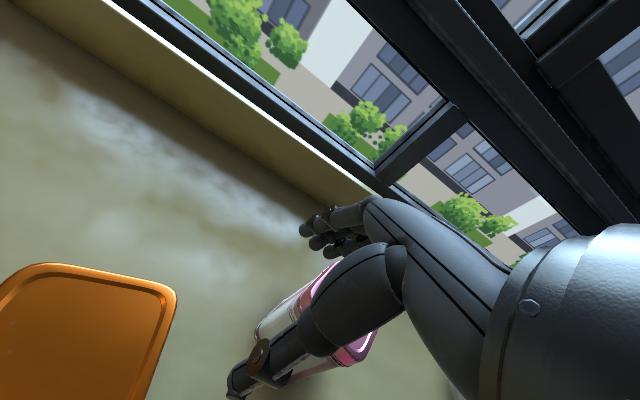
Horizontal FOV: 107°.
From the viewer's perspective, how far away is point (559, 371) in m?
0.032

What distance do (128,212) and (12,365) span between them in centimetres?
20.3

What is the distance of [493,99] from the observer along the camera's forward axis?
0.454 meters

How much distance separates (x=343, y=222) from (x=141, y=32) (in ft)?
1.443

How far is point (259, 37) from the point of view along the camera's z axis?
1097mm

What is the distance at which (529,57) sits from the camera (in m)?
0.407

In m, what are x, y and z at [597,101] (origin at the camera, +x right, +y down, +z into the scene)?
(0.489, -0.174, 0.417)

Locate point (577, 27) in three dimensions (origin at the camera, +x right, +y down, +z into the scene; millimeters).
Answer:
(402, -269, 369)

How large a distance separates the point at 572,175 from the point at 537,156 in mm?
82

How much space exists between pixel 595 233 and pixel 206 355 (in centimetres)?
91.8

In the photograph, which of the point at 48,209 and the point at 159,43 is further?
the point at 159,43

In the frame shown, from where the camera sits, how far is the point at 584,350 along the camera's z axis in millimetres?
31

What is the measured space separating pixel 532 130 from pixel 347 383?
19.42 inches

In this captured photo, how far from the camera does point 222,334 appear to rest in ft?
0.833

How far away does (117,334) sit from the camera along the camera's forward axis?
0.404ft

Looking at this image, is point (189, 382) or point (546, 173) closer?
point (189, 382)

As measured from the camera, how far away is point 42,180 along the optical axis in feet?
0.791

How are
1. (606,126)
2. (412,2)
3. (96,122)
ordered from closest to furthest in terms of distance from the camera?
(96,122), (412,2), (606,126)

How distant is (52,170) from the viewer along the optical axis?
0.252m

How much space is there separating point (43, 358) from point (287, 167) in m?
0.394

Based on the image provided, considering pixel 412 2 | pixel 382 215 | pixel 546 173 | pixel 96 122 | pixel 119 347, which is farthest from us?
pixel 546 173

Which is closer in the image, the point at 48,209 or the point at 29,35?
the point at 48,209

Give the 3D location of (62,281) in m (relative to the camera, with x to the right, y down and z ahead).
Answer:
(-0.134, 0.042, 0.123)
